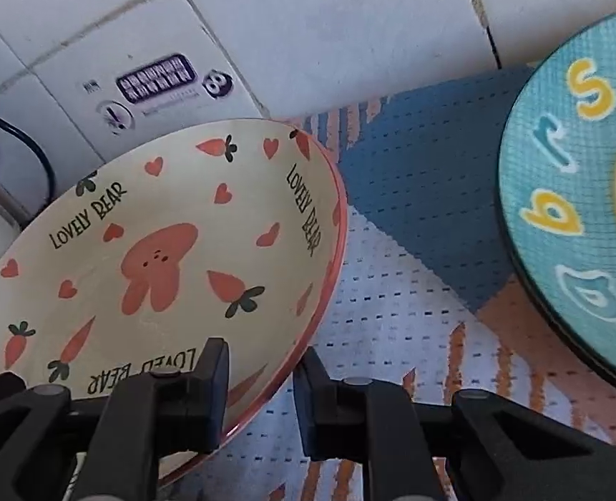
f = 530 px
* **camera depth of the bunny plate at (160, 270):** 21 centimeters
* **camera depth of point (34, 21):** 31 centimeters
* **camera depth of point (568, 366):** 16 centimeters
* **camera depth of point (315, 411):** 10 centimeters
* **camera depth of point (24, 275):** 23 centimeters
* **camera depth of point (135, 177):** 24 centimeters
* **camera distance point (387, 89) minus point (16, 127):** -9 centimeters
